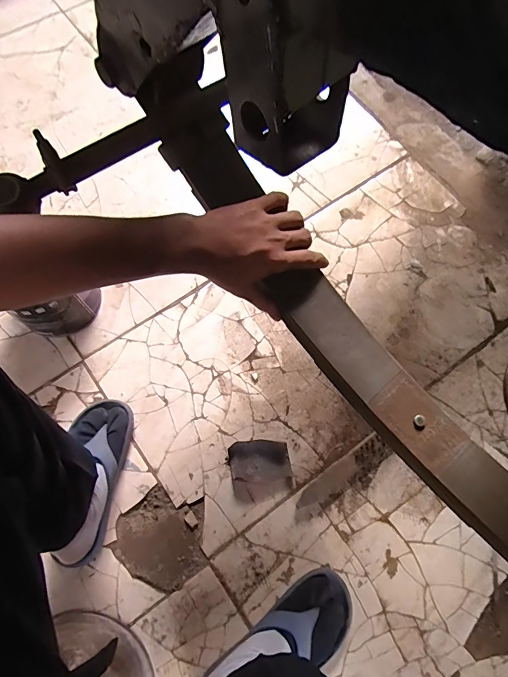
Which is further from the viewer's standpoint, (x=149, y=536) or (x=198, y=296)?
(x=198, y=296)

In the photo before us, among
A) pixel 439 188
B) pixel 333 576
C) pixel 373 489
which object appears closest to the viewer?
pixel 333 576

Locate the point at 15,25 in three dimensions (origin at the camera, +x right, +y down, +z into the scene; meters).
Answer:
(-0.510, -0.662, 0.877)

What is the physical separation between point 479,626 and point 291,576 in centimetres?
29.8

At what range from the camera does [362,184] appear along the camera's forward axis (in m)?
0.826

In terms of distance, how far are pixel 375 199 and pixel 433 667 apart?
2.669ft

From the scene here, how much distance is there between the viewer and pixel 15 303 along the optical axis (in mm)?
286

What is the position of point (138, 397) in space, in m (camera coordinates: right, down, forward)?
(-0.202, 0.105, 0.670)

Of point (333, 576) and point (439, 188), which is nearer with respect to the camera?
point (333, 576)

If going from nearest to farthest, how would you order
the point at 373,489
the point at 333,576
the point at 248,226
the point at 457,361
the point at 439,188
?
the point at 248,226 < the point at 333,576 < the point at 373,489 < the point at 457,361 < the point at 439,188

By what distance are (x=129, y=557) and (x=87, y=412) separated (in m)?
0.237

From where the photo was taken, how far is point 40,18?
89.3cm

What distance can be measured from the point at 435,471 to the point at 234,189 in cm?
39.6

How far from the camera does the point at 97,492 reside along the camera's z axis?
0.531 meters

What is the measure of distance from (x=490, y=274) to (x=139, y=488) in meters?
0.748

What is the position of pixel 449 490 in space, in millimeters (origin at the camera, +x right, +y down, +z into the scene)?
(211, 166, 417)

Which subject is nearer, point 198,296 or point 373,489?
point 373,489

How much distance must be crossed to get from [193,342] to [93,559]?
1.255ft

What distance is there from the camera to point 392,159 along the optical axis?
0.845 m

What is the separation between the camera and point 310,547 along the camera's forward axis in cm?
59.6

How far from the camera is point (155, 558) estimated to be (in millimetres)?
583

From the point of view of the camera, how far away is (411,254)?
77.5 centimetres

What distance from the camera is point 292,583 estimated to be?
57.2 cm
